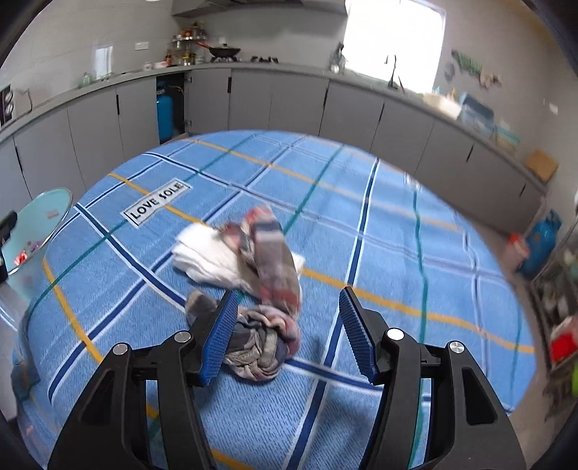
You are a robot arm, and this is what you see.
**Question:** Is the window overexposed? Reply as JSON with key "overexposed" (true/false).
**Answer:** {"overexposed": true}

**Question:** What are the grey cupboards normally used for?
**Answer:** storing things

**Question:** Which is nearer in depth, the spot at pixel (x=325, y=396) or the white label @ (x=157, y=204)?
**Answer:** The spot at pixel (x=325, y=396)

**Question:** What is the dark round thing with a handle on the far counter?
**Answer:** a pan

